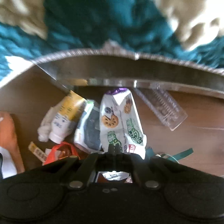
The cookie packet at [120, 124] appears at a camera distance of 27.0 centimeters.
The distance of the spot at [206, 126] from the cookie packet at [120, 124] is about 26.2 centimeters.
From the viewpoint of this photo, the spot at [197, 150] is 29.1 centimeters away.
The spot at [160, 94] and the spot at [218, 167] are 30.4 centimeters apart.
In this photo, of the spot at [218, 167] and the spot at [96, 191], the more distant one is the spot at [218, 167].
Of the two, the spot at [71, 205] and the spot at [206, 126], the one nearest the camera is the spot at [71, 205].
